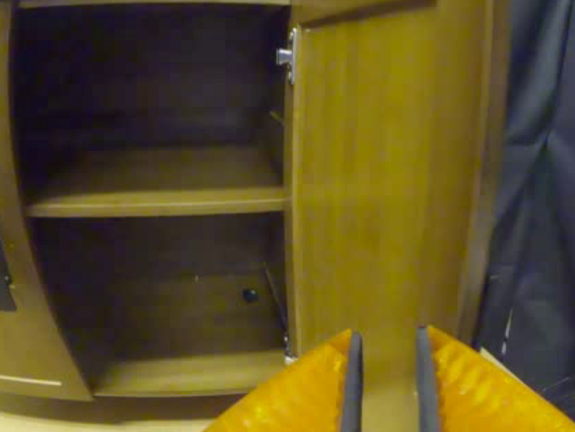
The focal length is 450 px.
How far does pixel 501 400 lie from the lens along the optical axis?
95mm

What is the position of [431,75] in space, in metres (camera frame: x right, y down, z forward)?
(0.055, -0.061, 0.156)

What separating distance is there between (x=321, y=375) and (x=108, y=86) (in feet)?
2.028

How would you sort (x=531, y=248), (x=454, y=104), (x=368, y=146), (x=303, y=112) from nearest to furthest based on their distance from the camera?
(x=454, y=104) < (x=368, y=146) < (x=303, y=112) < (x=531, y=248)

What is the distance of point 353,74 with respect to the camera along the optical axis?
236 millimetres

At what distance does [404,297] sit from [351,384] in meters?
0.093

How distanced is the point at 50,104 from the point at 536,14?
93.5 cm

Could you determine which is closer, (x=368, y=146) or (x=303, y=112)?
(x=368, y=146)

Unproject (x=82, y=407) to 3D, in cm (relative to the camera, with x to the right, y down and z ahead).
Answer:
(-28.6, 29.6, 50.6)

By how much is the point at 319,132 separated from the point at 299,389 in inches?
8.88

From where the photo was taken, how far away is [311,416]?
10.0 cm

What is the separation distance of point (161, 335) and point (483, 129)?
573mm

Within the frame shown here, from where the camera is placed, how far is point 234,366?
548 mm

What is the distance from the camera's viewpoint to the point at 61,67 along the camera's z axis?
583 mm

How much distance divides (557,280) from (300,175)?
77.3cm

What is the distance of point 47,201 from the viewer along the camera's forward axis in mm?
384

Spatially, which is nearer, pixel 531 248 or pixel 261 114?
pixel 261 114

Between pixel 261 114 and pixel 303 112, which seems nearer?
pixel 303 112

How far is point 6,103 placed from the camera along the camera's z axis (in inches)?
12.31

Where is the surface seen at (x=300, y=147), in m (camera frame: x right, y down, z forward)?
(0.010, -0.063, 0.357)

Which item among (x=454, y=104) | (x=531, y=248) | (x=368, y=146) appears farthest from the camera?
(x=531, y=248)

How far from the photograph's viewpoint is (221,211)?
41.8 centimetres

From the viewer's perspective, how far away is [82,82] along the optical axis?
23.47 inches
